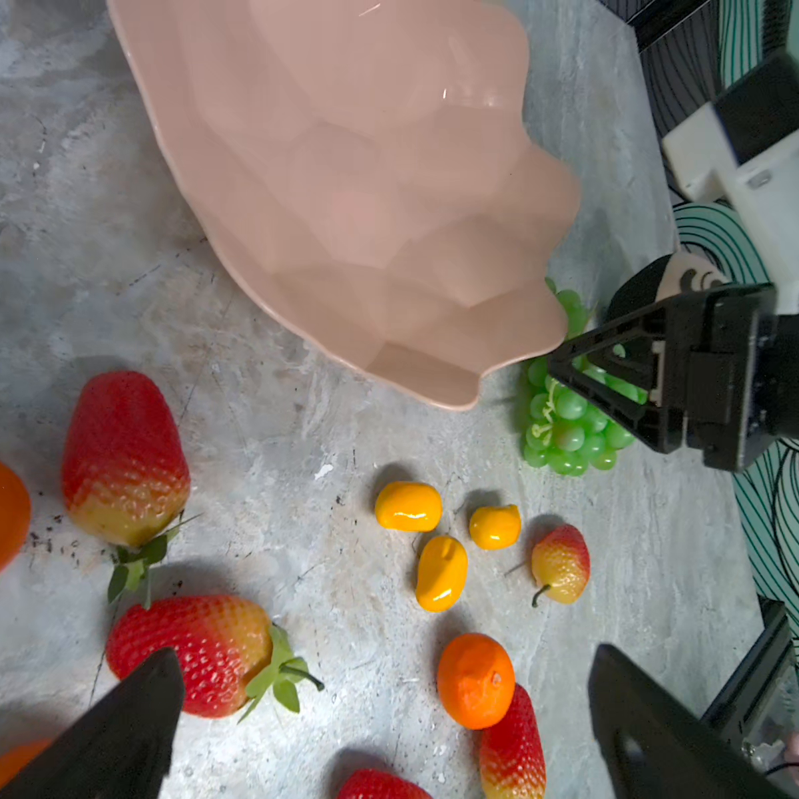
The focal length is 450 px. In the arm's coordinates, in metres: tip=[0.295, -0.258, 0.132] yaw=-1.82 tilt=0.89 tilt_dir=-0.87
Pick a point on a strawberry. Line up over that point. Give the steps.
Strawberry: at (193, 654)
Going straight down, the gripper lands at: (238, 595)
Gap right in the picture ≈ -0.016 m
Gap up in the picture ≈ -0.017 m
Picture right, in the arm's axes = (cos(yaw), sin(yaw)) = (cos(-1.82), sin(-1.82)) = (-0.247, -0.969)
Picture up, in the arm's axes = (-sin(yaw), cos(yaw)) = (0.969, -0.247)
Move = gap right × picture right + gap up × picture up = -0.016 × (-0.247, -0.969) + (-0.017) × (0.969, -0.247) = (-0.013, 0.020) m
Goal = tip + move = (0.295, -0.258) + (-0.013, 0.020) = (0.282, -0.238) m
Length of the move = √((-0.013)² + 0.020²) = 0.024 m
Lined up to begin with (within 0.02 m)? 0.024 ≥ 0.02, so no
